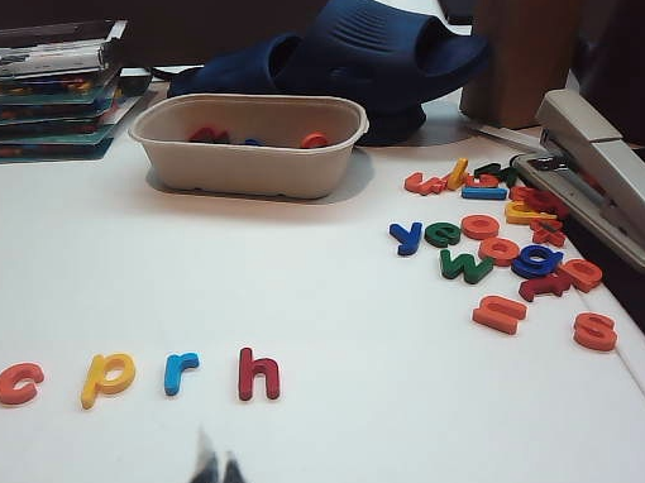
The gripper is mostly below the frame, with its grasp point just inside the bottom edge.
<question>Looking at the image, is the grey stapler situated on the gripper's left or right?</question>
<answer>Right</answer>
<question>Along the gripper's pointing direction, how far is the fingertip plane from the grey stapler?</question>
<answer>27.7 cm</answer>
